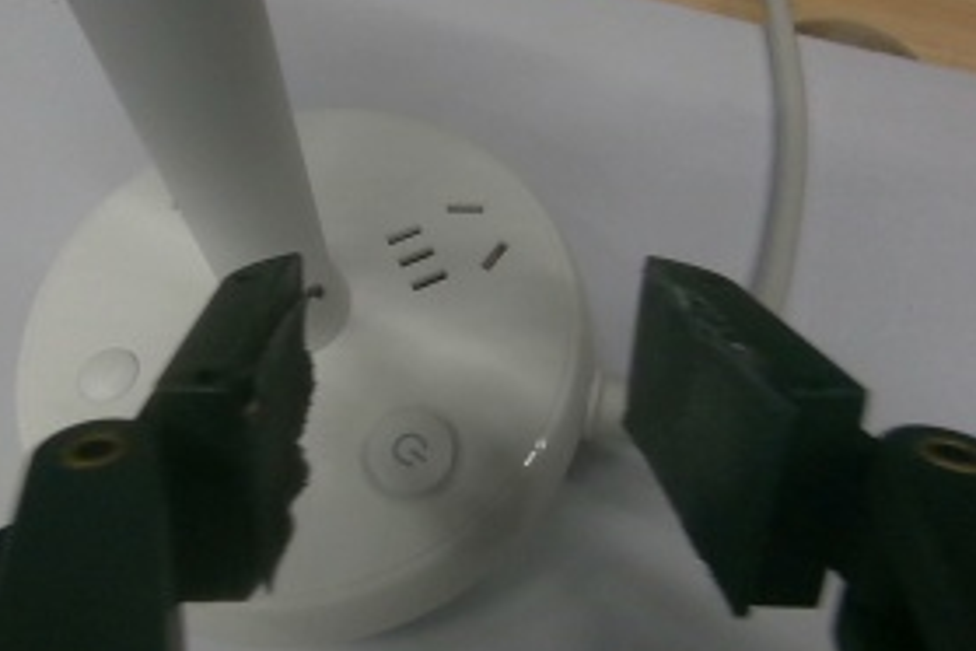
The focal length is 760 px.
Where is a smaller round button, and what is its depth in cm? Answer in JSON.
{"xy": [110, 372], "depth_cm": 15.1}
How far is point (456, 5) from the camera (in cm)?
25.0
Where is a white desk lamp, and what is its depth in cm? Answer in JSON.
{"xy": [449, 337], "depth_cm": 14.8}
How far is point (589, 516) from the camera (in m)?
0.156
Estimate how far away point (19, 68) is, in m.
0.253
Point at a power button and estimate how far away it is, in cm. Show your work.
Pixel: (414, 439)
Edge pixels: (365, 453), (456, 453)
Apparent span = 456 - 365 = 91 px
Real span ≈ 1.6 cm
Depth = focal length · real span / apparent span = 760 · 1.6 / 91 = 13.4 cm
